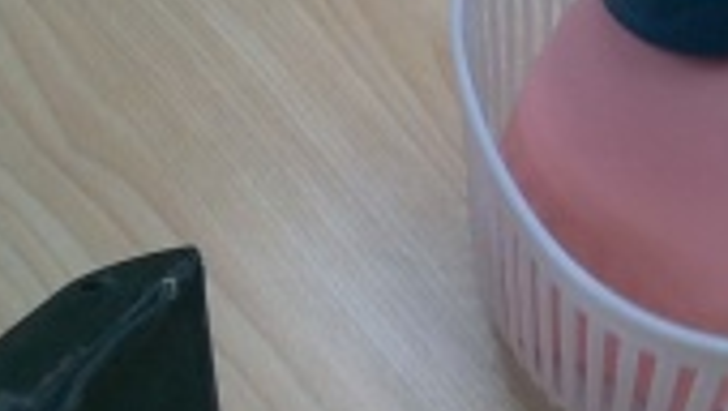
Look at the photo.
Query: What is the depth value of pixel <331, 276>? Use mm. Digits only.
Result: 272
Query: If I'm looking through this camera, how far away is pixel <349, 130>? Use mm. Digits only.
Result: 304
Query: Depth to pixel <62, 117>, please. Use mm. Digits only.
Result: 327
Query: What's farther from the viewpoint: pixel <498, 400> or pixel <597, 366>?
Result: pixel <498, 400>
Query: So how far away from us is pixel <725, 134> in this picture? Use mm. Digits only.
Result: 154
